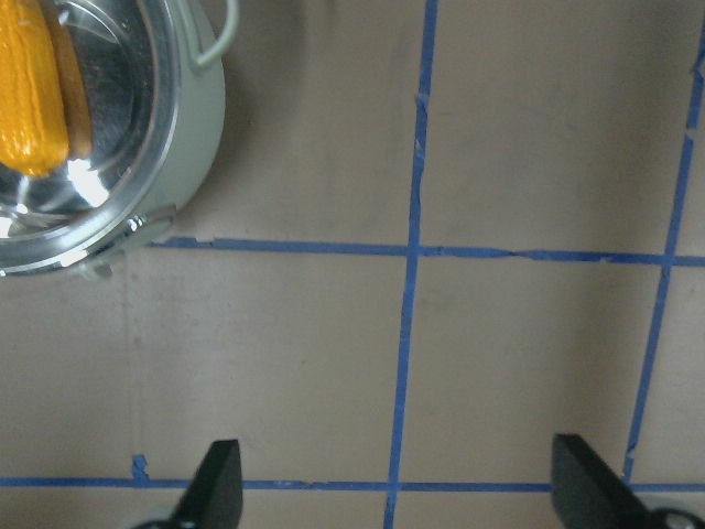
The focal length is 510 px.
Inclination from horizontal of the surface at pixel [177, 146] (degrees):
84
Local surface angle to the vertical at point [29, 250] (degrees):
75
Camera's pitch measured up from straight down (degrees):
12
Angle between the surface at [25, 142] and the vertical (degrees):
79
